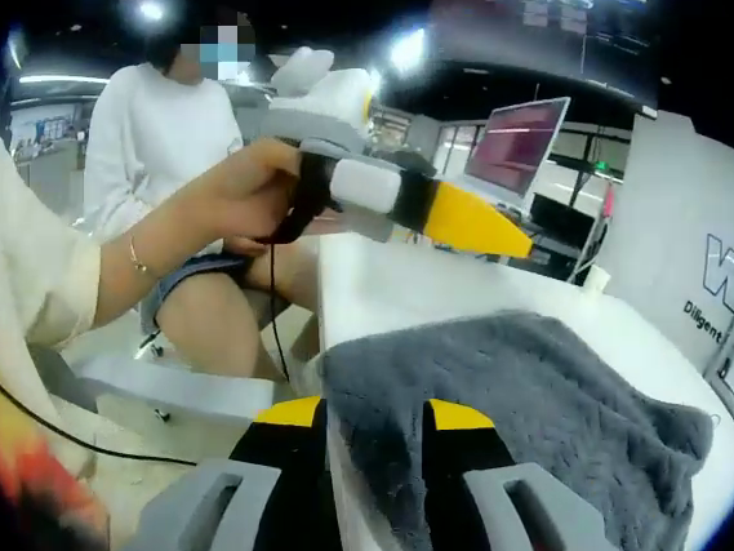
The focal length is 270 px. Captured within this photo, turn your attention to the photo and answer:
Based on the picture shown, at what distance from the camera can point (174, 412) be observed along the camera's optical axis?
21.8cm

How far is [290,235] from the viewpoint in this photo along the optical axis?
0.20 m

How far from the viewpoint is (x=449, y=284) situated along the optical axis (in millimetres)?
363

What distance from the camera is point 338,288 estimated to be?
27.9 cm

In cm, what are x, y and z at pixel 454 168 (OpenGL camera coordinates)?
(192.7, 235.2, -543.9)

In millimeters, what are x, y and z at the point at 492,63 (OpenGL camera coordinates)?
(280, 474, -422)

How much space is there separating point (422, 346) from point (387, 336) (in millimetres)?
29

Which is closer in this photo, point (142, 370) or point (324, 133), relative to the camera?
point (324, 133)

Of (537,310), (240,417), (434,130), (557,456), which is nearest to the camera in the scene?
(557,456)

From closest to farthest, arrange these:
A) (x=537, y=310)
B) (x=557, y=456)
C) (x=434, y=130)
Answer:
(x=557, y=456)
(x=537, y=310)
(x=434, y=130)

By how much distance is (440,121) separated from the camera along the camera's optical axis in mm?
5548

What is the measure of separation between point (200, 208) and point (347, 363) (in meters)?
0.15

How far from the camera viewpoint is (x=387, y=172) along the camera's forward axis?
0.12 metres

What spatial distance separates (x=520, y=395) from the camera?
0.584 feet

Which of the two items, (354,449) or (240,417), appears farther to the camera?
(240,417)

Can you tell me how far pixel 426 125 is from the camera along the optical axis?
5.57 metres

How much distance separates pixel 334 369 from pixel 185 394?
201 millimetres

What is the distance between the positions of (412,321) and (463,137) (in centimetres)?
612.6

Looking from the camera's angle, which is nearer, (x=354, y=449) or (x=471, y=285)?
(x=354, y=449)

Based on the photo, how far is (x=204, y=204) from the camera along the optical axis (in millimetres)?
164

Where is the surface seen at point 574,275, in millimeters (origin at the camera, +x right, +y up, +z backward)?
(2046, 3, -2114)

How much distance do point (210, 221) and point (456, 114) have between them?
19.771 ft
